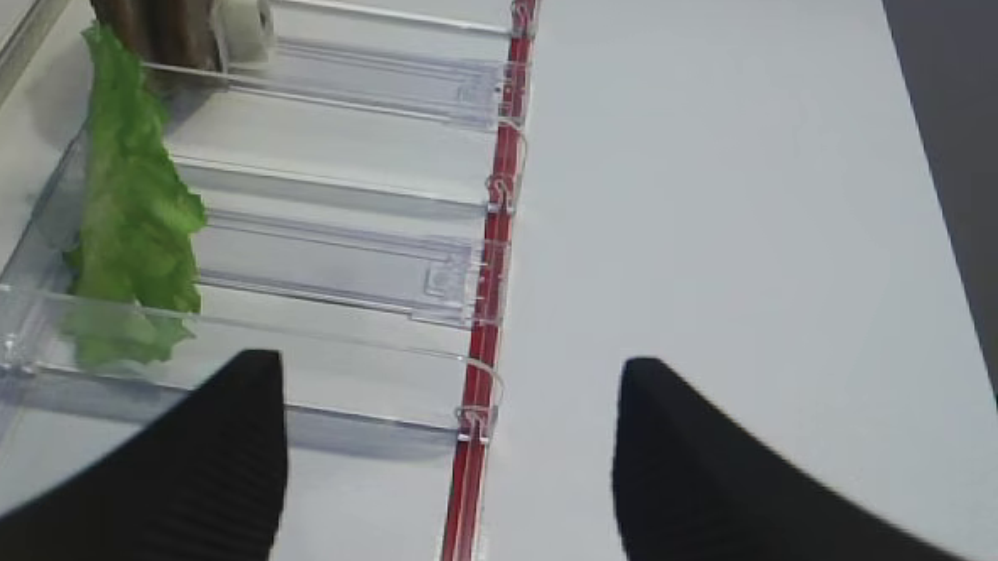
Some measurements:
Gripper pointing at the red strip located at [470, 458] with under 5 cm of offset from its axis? no
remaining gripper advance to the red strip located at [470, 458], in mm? 138 mm
